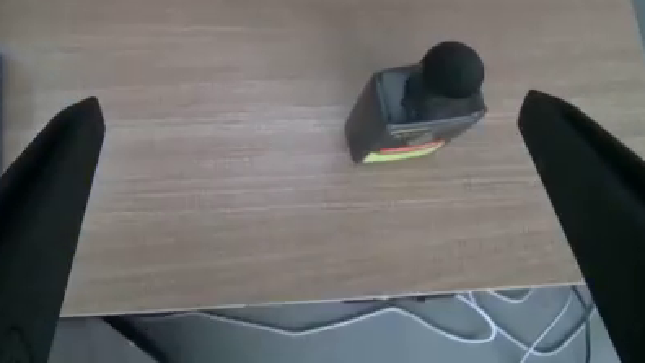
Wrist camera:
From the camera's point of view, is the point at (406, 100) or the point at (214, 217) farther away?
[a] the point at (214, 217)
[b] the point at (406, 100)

[a]

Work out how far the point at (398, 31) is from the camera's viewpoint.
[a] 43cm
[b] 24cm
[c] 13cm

[a]

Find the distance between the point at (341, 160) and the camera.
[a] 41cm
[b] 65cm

[a]

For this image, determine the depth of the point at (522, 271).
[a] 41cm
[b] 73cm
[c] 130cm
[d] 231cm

[a]

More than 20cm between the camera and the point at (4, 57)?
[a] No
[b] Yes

[b]

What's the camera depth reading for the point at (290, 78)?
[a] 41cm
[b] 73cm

[a]

